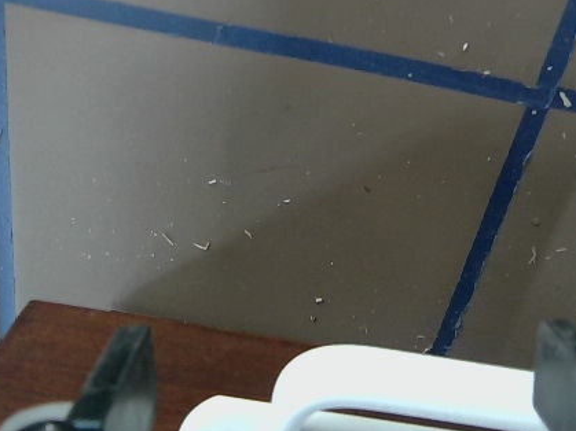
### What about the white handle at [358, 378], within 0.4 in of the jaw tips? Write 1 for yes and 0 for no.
0

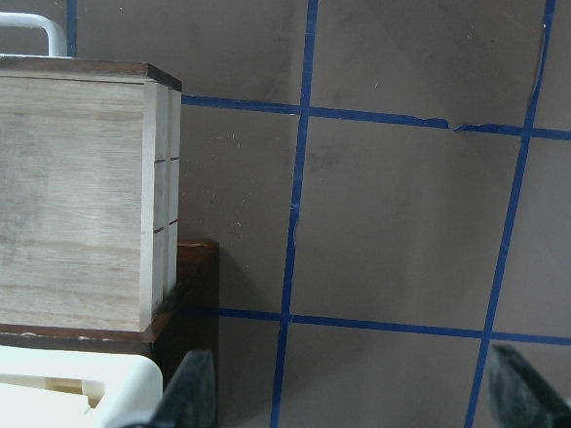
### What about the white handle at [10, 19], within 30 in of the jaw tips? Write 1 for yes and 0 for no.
1

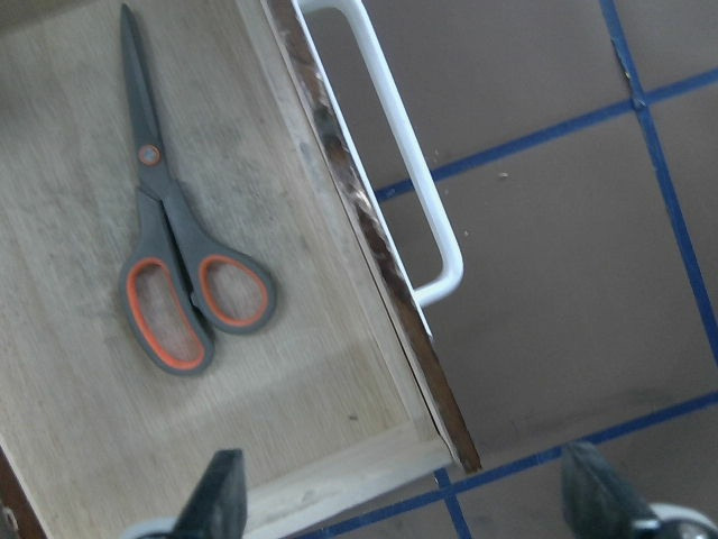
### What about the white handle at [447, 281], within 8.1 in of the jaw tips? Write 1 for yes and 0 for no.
1

